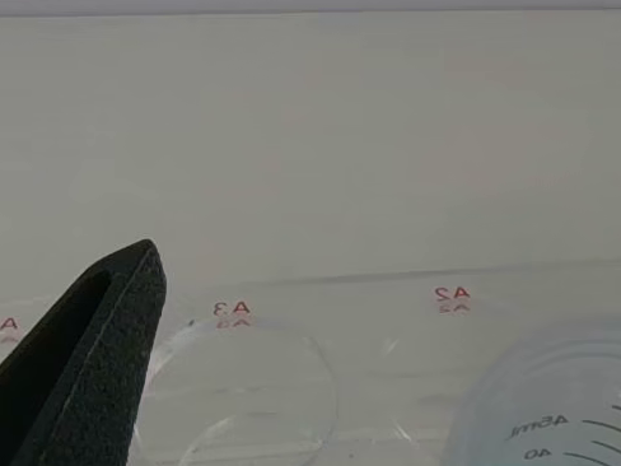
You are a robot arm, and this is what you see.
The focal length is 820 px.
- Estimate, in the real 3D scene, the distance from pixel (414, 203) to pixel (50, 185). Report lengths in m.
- 0.112m
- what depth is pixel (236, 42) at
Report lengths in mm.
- 314mm
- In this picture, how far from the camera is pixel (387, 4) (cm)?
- 32.5cm
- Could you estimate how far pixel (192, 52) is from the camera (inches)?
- 12.2in
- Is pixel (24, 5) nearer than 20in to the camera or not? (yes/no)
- yes
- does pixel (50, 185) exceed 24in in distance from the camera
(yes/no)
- no
